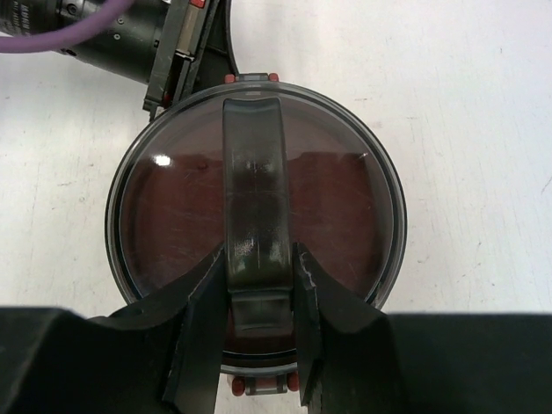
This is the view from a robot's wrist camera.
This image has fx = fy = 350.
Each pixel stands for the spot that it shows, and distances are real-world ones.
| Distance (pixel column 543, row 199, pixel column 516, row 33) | 0.19 m. |
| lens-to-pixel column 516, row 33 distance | 0.37 m. |
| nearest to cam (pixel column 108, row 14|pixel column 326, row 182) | Pixel column 326, row 182. |
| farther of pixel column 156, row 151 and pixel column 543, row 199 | Pixel column 543, row 199. |
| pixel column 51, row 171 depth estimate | 0.32 m. |
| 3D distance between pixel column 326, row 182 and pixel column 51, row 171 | 0.28 m. |
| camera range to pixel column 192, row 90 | 0.24 m. |
